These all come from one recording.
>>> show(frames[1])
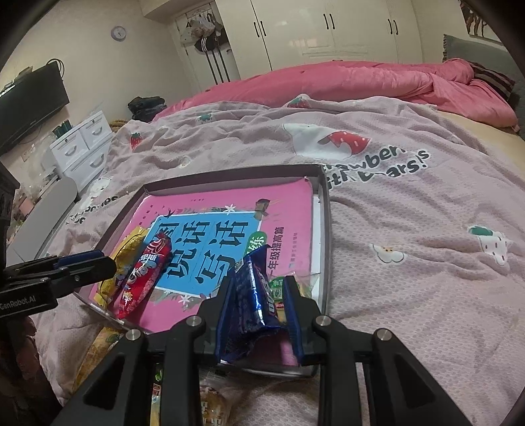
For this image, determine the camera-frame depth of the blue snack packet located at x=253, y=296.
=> 11.1 cm
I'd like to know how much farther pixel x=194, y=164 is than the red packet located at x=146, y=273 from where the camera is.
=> 20.3 cm
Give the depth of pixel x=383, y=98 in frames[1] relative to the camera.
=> 38.0 cm
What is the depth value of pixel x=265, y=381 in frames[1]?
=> 10.8 cm
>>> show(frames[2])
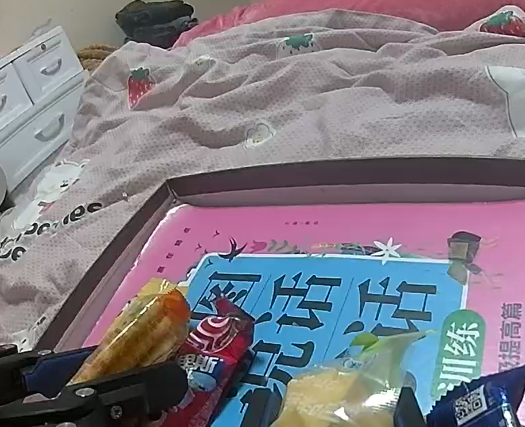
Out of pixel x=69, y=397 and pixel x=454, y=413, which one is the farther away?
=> pixel x=69, y=397
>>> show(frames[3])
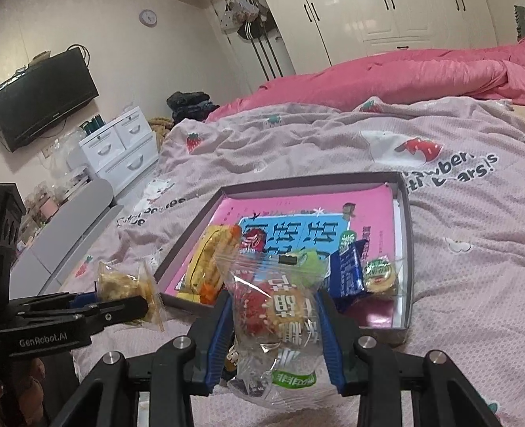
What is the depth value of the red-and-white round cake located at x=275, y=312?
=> 8.9 cm
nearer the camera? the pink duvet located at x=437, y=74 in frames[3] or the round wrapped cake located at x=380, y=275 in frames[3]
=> the round wrapped cake
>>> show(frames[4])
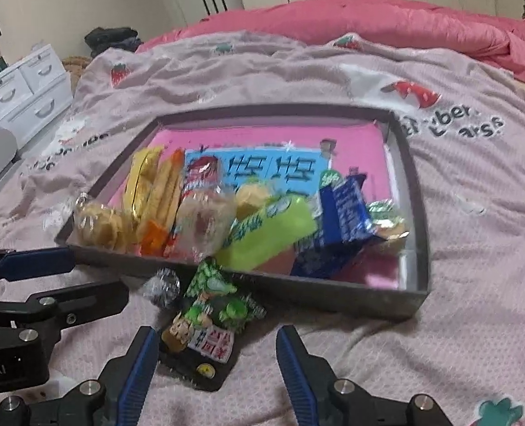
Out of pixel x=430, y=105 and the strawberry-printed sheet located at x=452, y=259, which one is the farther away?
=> pixel x=430, y=105
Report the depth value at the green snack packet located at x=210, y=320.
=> 14.5 cm
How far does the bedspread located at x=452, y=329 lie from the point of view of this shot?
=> 13.7 cm
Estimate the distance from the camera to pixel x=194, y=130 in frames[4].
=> 36.1 cm
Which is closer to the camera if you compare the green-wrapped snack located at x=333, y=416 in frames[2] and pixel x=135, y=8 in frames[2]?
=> the green-wrapped snack located at x=333, y=416 in frames[2]
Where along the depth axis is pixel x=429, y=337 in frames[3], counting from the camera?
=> 14.2 cm
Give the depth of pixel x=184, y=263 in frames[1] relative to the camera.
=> 20.9 cm
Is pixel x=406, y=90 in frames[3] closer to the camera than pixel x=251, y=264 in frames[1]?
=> nope
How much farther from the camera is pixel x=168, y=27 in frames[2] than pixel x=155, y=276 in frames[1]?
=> 177.6 cm
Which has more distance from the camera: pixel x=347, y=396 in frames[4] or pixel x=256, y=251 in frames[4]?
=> pixel x=256, y=251 in frames[4]
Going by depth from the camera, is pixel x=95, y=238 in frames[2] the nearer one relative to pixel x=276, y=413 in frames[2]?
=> nope
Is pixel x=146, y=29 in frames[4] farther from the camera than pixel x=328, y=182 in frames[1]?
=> yep
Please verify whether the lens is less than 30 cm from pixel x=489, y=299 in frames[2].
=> yep
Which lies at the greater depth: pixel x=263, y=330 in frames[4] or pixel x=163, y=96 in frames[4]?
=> pixel x=163, y=96 in frames[4]
